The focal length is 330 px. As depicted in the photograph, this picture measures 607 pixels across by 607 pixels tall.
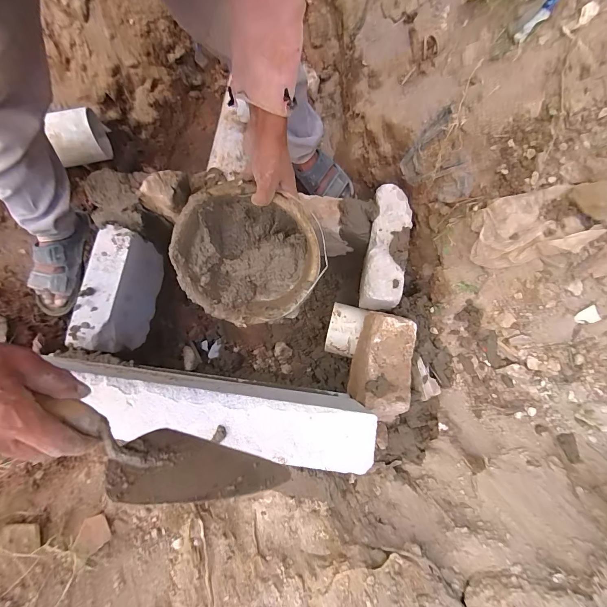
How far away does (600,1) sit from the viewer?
0.487 m

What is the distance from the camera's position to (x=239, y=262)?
59.7cm

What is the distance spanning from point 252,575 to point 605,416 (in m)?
0.609

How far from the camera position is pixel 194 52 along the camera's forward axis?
83.3cm

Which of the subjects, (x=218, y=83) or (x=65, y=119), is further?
(x=218, y=83)

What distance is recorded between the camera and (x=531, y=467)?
0.508 meters

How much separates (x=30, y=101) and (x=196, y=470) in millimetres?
630

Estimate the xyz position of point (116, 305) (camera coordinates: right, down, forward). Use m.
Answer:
(-0.400, 0.005, 0.699)

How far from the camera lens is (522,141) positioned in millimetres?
556

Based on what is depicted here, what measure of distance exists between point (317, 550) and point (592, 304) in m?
0.613

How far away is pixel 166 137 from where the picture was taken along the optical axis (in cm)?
89.2

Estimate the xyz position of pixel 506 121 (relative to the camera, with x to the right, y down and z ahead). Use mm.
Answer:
(353, -316, 567)

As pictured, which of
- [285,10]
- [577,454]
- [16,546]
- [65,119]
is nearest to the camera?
[285,10]

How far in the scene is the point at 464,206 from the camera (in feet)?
2.082

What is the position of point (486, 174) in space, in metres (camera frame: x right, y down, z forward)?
(0.335, -0.236, 0.596)

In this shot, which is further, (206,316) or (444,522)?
(206,316)

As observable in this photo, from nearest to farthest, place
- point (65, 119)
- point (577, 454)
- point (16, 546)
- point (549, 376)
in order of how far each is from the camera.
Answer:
point (16, 546)
point (577, 454)
point (549, 376)
point (65, 119)

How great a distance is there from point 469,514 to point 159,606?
0.478 m

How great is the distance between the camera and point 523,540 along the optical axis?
17.55 inches

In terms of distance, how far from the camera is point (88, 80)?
0.794 meters

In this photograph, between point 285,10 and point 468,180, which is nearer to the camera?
point 285,10

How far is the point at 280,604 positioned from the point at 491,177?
0.762m

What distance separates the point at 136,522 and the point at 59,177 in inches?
26.97
